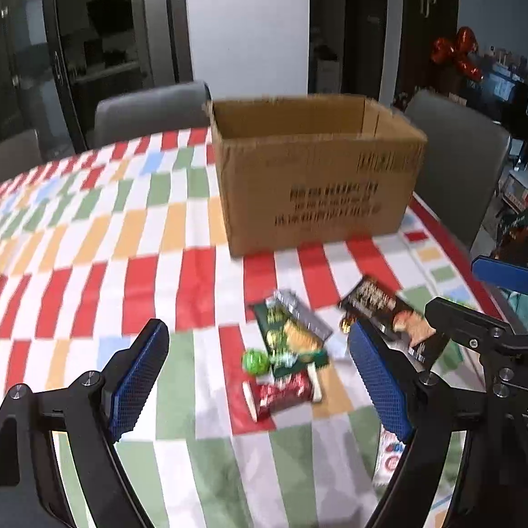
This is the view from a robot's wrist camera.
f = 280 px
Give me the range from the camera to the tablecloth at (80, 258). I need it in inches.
Relative to the camera, the tablecloth at (80, 258) sits at a depth of 13.5 inches.
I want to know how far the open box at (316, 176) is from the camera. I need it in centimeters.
From the lens, the open box at (316, 176) is about 26.4 centimeters away.
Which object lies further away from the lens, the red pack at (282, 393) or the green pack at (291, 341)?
Measured from the camera, the farther of the red pack at (282, 393) and the green pack at (291, 341) is the green pack.
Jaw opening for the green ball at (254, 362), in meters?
The span of the green ball at (254, 362) from edge to edge is 0.025 meters.
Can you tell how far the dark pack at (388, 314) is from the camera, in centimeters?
Seen from the camera, the dark pack at (388, 314) lies at a depth of 25.3 centimeters.
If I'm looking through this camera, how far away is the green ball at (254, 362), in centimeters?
In this image, the depth of the green ball at (254, 362) is roughly 22.0 centimeters.
